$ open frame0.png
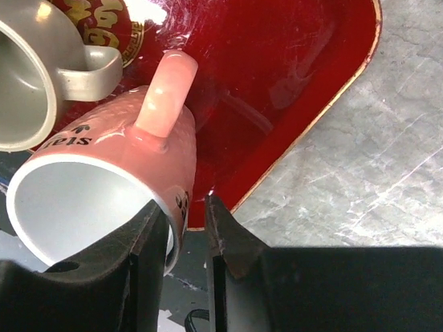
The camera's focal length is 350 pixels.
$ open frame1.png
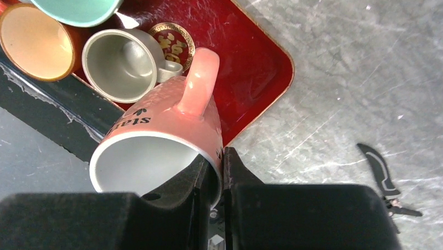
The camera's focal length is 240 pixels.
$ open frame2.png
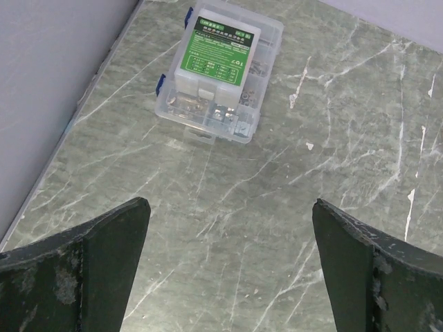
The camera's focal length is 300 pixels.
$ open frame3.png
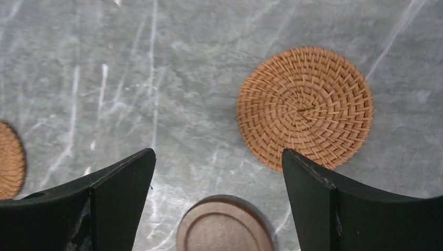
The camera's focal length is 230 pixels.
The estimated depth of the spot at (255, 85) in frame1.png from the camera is 0.270 m.
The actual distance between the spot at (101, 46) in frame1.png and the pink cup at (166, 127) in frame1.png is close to 0.159 m.
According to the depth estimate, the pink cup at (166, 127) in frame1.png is 0.109 m from the camera.
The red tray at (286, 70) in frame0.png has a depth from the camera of 0.176 m.
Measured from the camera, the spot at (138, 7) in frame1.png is 0.243 m away.
